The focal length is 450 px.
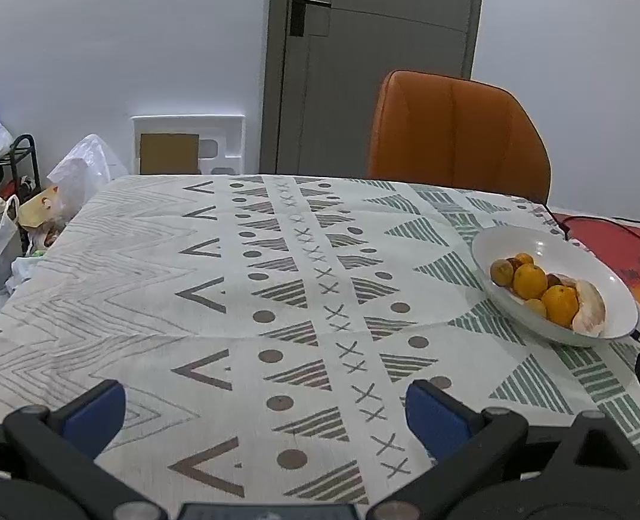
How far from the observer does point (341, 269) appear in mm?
434

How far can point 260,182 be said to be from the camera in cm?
61.6

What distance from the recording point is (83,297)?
349mm

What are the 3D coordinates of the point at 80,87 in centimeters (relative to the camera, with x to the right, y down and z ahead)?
(-95.2, -72.0, 151.8)

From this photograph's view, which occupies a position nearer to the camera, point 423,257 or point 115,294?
point 115,294

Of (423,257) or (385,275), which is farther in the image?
(423,257)

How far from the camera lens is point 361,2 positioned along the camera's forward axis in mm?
1562

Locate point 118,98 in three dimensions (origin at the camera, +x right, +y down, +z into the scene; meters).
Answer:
(-0.798, -0.666, 1.582)

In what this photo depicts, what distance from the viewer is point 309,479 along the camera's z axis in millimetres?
240

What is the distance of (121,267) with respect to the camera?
39.7cm

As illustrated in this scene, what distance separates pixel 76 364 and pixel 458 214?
1.649ft

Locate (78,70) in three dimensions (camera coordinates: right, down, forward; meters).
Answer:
(-0.949, -0.784, 1.483)

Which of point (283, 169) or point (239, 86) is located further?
point (283, 169)

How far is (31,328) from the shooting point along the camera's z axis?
11.98 inches

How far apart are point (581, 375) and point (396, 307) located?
19.1 cm

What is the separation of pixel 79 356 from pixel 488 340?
1.114 ft

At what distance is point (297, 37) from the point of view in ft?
5.25

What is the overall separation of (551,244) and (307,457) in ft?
1.33

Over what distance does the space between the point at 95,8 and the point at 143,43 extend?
259mm

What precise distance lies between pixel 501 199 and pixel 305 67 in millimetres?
1230

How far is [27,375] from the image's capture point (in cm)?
26.3

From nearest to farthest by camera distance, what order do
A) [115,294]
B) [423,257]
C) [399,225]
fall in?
1. [115,294]
2. [423,257]
3. [399,225]

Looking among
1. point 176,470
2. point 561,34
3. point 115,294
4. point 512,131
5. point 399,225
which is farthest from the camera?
point 561,34
